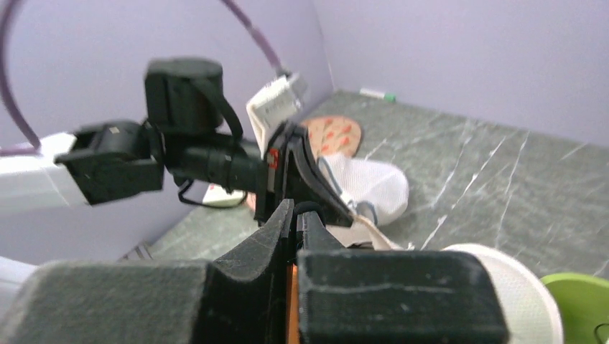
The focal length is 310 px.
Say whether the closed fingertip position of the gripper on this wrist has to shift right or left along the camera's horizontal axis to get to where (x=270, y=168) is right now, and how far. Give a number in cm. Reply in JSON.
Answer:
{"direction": "left", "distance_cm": 3.1}

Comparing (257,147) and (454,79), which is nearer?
(257,147)

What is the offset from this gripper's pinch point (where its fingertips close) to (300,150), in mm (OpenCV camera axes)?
(-4, -38, 152)

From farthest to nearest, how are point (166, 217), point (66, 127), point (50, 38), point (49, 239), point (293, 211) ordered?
point (166, 217), point (49, 239), point (66, 127), point (50, 38), point (293, 211)

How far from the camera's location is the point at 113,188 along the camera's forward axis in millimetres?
294

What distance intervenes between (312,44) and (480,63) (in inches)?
17.97

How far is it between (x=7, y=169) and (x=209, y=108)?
0.18m

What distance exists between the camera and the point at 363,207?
0.56 metres

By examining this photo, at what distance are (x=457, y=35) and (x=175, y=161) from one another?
0.59 m

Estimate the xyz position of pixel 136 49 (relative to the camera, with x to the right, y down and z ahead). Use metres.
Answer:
(-0.335, -0.235, 0.597)

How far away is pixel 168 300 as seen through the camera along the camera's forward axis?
3.1 cm

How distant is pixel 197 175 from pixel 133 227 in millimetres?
515

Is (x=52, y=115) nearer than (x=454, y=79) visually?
Yes

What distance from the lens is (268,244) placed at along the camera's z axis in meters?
0.09

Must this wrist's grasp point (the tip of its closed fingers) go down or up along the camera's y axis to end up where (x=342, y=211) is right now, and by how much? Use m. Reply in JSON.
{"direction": "down", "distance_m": 0.026}

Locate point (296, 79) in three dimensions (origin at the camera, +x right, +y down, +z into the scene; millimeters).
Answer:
(-11, -78, 267)

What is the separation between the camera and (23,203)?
0.29 m

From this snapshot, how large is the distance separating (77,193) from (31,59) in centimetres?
37.5

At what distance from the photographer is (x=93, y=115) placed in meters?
0.58

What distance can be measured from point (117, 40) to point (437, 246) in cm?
67.9

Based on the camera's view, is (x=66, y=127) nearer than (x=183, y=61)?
No

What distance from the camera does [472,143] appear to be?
25.65 inches

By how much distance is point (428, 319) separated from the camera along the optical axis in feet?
0.10

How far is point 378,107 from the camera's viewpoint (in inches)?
33.44

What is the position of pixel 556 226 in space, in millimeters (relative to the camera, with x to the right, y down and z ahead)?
(383, 86, 478)

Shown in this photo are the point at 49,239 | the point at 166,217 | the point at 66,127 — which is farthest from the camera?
the point at 166,217

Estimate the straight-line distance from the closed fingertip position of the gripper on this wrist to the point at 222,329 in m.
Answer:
0.11
